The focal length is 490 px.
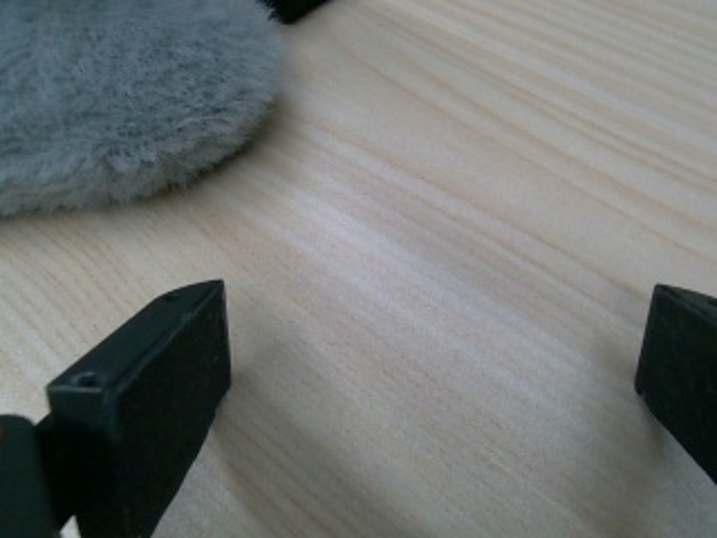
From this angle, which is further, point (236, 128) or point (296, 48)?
point (296, 48)

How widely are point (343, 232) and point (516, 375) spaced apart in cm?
5.2

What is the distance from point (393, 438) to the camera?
97mm

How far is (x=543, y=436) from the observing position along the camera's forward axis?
96 millimetres

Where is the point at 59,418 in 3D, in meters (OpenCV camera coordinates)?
(-0.033, 0.017, 0.056)

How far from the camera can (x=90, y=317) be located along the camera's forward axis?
0.370ft

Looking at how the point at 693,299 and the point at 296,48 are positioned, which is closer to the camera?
the point at 693,299

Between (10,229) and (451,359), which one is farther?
(10,229)

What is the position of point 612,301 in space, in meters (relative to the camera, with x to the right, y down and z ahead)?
(0.059, 0.008, 0.109)

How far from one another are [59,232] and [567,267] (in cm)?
12.4

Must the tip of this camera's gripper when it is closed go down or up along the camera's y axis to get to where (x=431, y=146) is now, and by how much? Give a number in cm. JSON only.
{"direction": "up", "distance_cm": 4.0}

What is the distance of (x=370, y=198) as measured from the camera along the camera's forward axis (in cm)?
12.5

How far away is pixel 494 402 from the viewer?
100mm

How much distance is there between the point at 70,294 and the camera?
116mm

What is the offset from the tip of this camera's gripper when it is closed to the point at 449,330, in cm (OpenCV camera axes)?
(0.5, 0.7, -0.4)

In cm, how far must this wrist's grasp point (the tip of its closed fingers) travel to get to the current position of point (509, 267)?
2.2

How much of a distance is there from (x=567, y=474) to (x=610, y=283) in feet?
0.148

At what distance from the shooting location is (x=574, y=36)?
151mm

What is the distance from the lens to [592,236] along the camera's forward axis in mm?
117

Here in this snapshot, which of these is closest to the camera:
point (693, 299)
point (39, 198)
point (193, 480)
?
point (693, 299)

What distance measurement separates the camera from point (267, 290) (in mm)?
114

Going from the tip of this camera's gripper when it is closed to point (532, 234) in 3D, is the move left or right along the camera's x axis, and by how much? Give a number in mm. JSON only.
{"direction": "right", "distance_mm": 28}

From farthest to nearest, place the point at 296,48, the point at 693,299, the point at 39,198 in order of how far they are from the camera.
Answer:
the point at 296,48, the point at 39,198, the point at 693,299

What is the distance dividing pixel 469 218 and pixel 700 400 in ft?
0.211

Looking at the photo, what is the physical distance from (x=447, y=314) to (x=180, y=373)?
60 millimetres

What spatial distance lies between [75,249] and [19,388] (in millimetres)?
34

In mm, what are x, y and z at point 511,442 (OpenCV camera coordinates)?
(31, 35, 96)
